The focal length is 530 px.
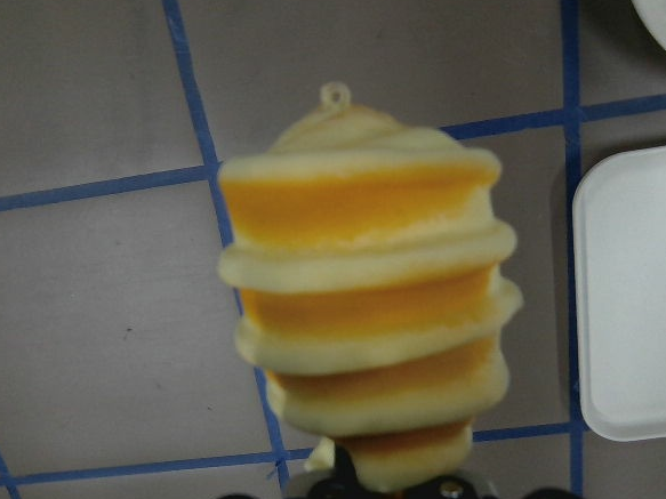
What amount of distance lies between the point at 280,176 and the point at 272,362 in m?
0.038

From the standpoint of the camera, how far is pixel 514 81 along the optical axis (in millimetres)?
333

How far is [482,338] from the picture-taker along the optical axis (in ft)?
0.359

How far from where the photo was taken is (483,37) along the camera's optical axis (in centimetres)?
32.6

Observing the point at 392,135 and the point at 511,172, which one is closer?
the point at 392,135

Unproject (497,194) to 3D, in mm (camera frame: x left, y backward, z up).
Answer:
(-111, -357, 37)

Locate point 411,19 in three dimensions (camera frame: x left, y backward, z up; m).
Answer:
(-0.048, -0.326, 0.140)

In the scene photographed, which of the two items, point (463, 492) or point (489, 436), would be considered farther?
point (489, 436)

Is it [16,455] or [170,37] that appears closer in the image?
[170,37]

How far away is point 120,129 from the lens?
35.9 centimetres

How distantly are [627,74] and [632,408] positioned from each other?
0.807 feet

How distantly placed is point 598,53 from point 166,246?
1.023ft

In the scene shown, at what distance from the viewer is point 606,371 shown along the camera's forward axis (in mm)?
393

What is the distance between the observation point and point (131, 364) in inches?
16.45

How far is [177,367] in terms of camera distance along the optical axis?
1.365ft

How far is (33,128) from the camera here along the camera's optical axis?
14.24 inches

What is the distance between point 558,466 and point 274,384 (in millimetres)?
392

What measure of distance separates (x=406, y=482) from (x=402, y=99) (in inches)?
10.57

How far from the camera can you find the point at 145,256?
38.7cm

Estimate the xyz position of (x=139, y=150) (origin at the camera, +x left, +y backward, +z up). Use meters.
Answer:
(0.131, -0.362, 0.067)

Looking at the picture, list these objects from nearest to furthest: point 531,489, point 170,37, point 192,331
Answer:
point 170,37 < point 192,331 < point 531,489

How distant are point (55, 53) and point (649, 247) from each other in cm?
41.5

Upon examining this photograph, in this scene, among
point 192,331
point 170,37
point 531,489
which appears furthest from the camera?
point 531,489
